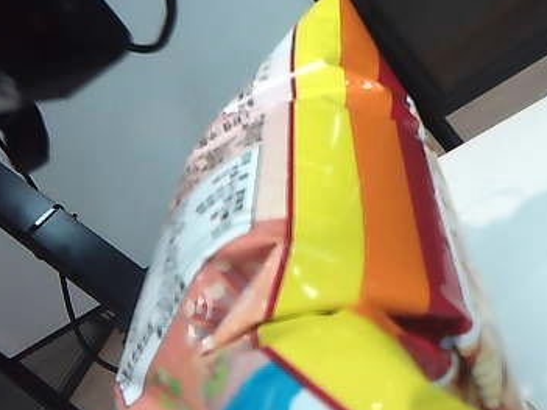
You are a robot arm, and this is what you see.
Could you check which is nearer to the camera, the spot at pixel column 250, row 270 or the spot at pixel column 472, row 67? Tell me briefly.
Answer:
Going with the spot at pixel column 250, row 270.
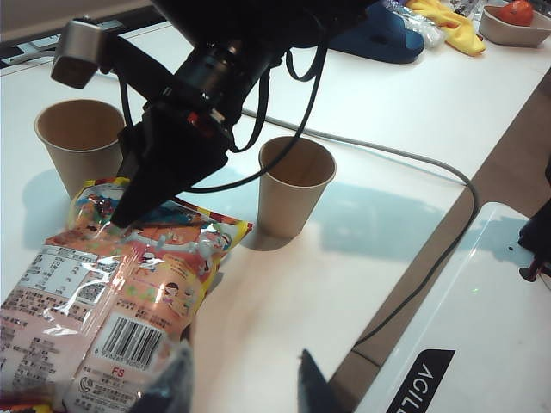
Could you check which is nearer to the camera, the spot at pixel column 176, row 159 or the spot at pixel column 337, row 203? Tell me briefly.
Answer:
Going with the spot at pixel column 176, row 159.
